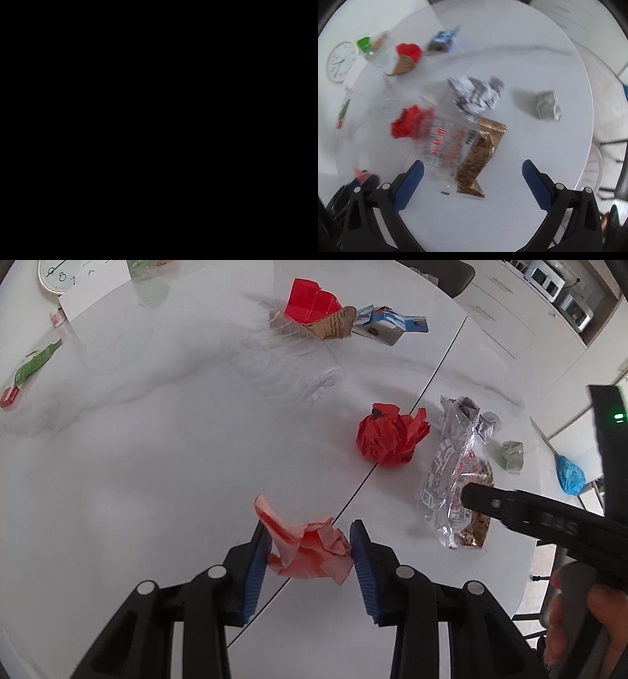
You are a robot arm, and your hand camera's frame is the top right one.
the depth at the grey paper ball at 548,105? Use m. 0.115
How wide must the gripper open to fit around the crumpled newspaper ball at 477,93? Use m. 0.053
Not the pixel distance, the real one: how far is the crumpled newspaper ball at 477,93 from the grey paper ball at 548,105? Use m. 0.082
